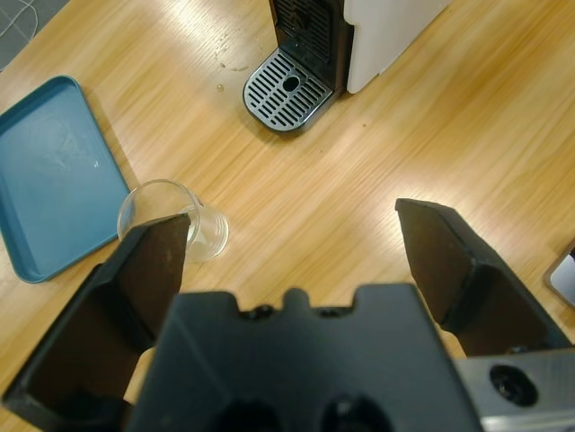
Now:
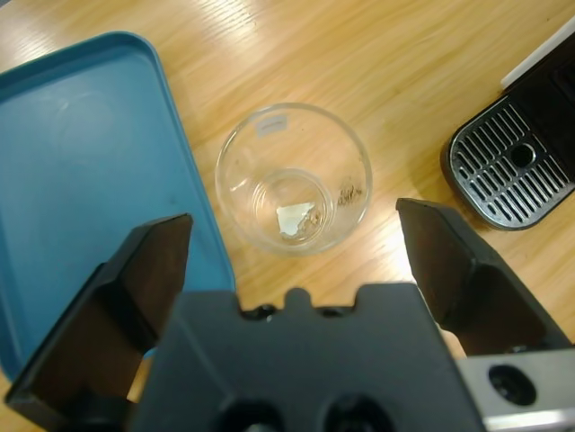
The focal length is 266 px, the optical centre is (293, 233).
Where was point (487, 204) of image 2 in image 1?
[269, 119]
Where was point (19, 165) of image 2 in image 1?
[16, 164]
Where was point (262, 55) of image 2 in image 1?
[139, 66]
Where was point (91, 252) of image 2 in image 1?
[58, 203]
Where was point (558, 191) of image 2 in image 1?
[318, 99]
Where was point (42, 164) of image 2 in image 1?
[28, 161]
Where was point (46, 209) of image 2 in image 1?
[33, 185]
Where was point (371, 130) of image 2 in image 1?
[209, 94]
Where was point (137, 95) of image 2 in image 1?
[72, 110]
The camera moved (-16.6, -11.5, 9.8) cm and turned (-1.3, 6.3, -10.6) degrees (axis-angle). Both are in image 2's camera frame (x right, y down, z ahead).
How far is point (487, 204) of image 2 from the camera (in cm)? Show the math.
In image 1: (269, 119)
Lens distortion: small
With the camera's turn undone = (269, 119) rotated by (1.3, -6.3, 10.6) degrees = (261, 105)
Parallax in x = 261 - 487 = -226 px
Pixels from centre = 261 - 293 = -32 px
Depth = (focal length * move right - pixels from centre * move ahead) / parallax = (266 * (-16.6) - (-32) * 9.8) / (-226) = (-4415.6 - (-313.6)) / (-226) = -4102 / (-226) = 18.2 cm
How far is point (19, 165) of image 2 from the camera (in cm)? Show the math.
In image 1: (16, 164)
Lens distortion: too large to triangulate
Depth by eye ≈ 19.9 cm
